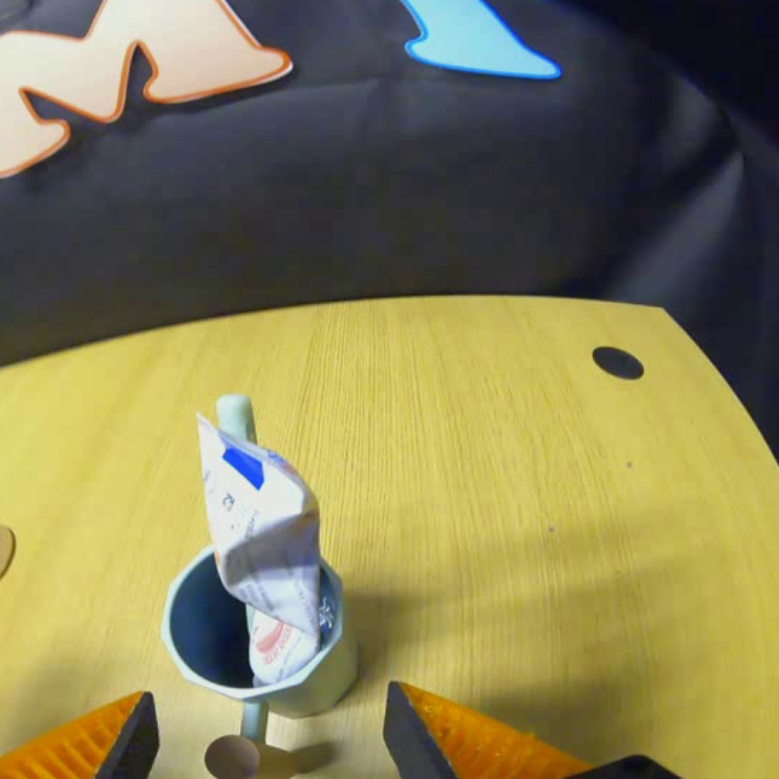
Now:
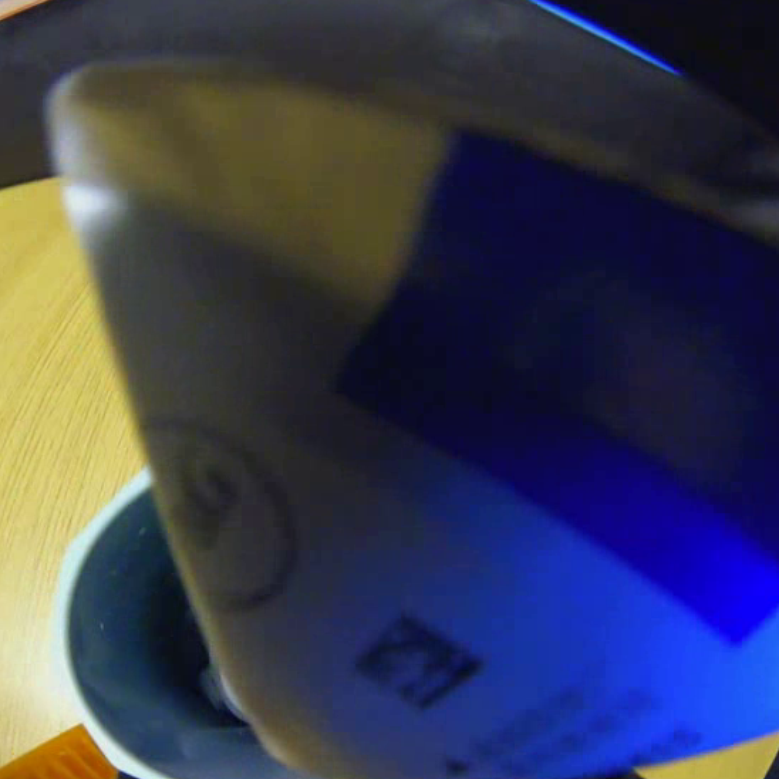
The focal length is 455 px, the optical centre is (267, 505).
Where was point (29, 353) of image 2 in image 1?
[139, 496]
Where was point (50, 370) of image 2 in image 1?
[157, 507]
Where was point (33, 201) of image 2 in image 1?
[113, 357]
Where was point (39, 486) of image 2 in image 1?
[159, 584]
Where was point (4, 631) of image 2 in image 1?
[136, 678]
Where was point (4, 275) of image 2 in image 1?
[107, 436]
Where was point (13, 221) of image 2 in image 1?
[101, 388]
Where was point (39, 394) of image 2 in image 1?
[151, 524]
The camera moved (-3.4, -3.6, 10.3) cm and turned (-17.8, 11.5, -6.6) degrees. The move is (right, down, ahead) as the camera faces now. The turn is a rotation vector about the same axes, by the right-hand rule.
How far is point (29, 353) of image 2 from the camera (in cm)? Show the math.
Match in image 1: (139, 496)
Lens distortion: too large to triangulate
Estimated depth: about 23.6 cm
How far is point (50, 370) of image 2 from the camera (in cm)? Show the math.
Match in image 1: (157, 507)
Lens distortion: too large to triangulate
Estimated depth: about 22.9 cm
